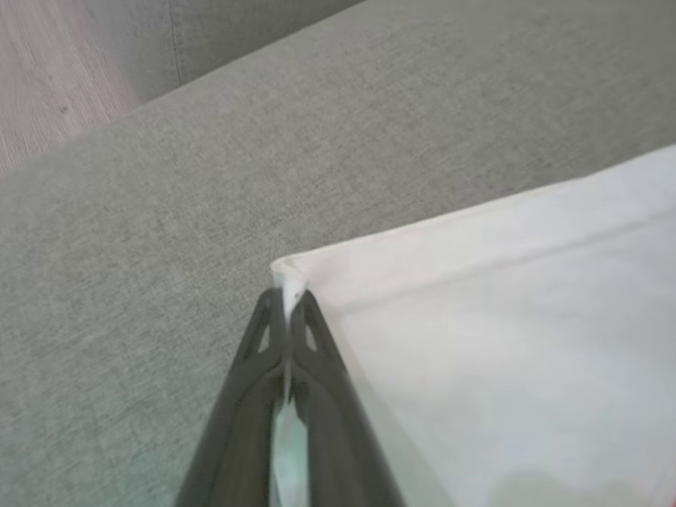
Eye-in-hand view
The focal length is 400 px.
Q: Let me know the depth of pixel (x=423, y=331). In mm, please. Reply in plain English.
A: In this image, the depth of pixel (x=423, y=331) is roughly 114 mm.
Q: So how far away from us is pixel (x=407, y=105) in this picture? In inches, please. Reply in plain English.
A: The camera sees pixel (x=407, y=105) at a depth of 5.9 in.
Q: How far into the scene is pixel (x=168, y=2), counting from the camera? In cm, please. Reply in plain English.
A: The distance from the camera to pixel (x=168, y=2) is 25.2 cm.
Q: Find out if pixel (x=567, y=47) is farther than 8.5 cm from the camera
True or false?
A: True.
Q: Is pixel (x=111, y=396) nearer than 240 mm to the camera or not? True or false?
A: True.
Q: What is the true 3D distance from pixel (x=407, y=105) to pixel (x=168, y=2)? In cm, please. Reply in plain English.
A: The Euclidean distance from pixel (x=407, y=105) to pixel (x=168, y=2) measures 20.5 cm.
